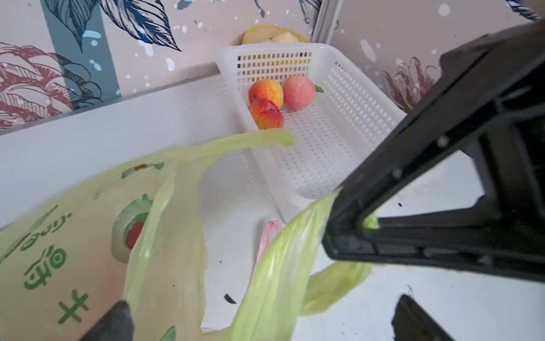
Operator: Does the spot at <4, 77> lie farther from the camera than the spot at <245, 41>? (Y/N)
Robot: N
Operator: How far off is the spot at <197, 87> from whoever took this picture? Tell me briefly.
Robot: Approximately 61.9cm.
Operator: How far does the spot at <381, 112> lie from the point of view of this shot? Tell me briefly.
Robot: 52.5cm from the camera.
Operator: Depth reading at the spot at <417, 71>? Tell me briefly.
Robot: 72.6cm, roughly.
